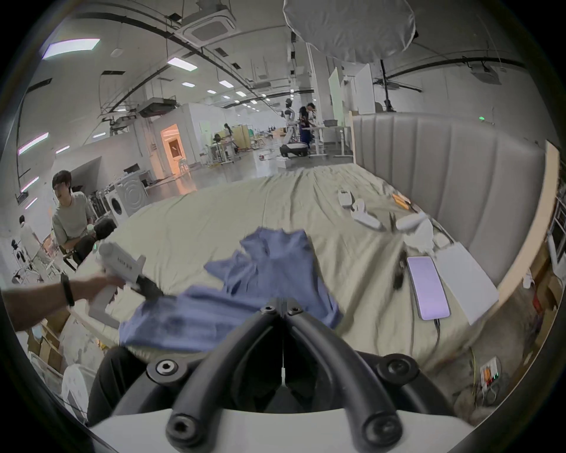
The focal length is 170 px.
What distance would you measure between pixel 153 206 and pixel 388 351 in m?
1.639

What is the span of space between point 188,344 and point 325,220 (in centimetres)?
50.8

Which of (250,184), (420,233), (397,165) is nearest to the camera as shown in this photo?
(420,233)

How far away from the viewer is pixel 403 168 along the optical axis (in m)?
0.543

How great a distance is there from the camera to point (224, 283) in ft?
1.253

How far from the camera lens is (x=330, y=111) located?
437.1 centimetres

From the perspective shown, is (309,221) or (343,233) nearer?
(343,233)

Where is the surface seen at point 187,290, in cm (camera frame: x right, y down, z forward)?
(-24.4, 16.1, 36.4)

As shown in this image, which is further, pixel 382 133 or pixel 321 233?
pixel 382 133

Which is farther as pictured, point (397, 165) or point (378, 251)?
point (397, 165)

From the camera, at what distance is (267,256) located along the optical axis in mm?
433

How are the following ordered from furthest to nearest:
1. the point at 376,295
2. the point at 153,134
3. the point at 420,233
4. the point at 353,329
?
1. the point at 153,134
2. the point at 420,233
3. the point at 376,295
4. the point at 353,329

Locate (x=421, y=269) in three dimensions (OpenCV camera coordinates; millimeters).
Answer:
(327, 100, 298)

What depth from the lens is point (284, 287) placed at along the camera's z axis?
33.2 cm

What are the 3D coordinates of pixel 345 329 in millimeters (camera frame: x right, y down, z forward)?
(110, 181, 247)

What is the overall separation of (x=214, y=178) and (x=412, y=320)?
14.046ft

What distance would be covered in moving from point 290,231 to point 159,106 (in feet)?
24.221

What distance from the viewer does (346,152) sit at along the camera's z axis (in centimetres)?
367.2

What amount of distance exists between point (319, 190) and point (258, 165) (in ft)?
11.416

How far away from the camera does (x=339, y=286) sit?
0.328m

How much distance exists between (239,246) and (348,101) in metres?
4.087

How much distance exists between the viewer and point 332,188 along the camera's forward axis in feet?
2.472

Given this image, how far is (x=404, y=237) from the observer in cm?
39.0
